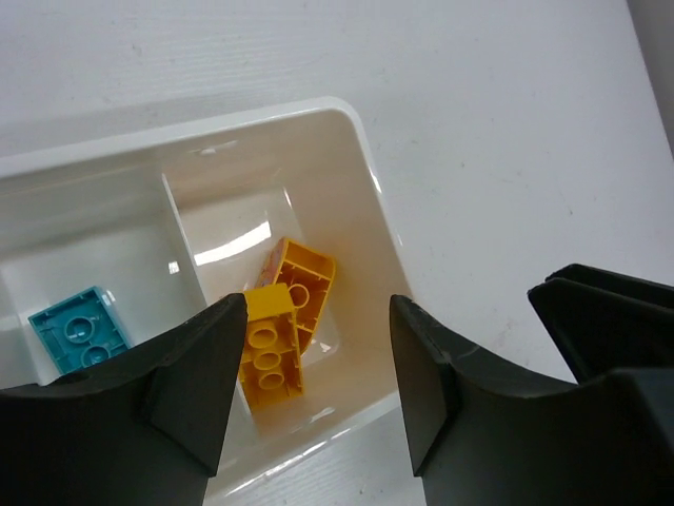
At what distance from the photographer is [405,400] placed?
123mm

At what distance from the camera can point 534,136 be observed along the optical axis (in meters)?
0.371

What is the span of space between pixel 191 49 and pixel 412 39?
0.173m

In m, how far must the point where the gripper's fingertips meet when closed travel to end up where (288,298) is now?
0.047

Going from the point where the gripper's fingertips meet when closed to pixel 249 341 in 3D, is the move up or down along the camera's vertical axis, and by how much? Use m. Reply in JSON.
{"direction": "down", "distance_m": 0.021}

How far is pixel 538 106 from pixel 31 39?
0.388 meters

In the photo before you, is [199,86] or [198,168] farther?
[199,86]

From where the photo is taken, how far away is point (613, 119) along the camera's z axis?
42.0 centimetres

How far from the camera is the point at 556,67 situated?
39.4 centimetres

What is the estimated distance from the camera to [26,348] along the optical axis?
0.209 meters

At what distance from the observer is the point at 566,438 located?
0.149ft

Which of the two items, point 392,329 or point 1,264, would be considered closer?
point 392,329

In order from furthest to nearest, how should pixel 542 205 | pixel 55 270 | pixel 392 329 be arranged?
pixel 542 205 > pixel 55 270 > pixel 392 329

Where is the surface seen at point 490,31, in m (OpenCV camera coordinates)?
(0.135, -0.204, 0.365)

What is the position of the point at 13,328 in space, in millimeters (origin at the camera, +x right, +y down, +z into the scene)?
(-165, 35, 206)

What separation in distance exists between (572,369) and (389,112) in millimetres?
236

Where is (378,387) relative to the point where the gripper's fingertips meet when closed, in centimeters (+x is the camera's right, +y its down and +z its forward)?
(2.4, 4.4, 4.5)

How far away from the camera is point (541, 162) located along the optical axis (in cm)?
37.1

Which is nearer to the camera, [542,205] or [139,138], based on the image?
[139,138]

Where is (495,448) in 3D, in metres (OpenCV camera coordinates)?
(0.022, 0.027, 0.058)

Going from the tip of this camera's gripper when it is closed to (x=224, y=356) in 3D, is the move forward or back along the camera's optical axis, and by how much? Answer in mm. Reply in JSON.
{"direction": "back", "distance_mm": 28}

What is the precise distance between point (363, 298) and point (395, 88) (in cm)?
18.1

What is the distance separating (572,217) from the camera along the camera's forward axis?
0.378 meters

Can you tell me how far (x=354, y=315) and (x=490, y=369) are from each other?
0.163m

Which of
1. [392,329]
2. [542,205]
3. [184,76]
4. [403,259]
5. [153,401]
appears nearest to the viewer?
[153,401]

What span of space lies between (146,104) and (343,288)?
16.3 cm

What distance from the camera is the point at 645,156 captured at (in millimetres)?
434
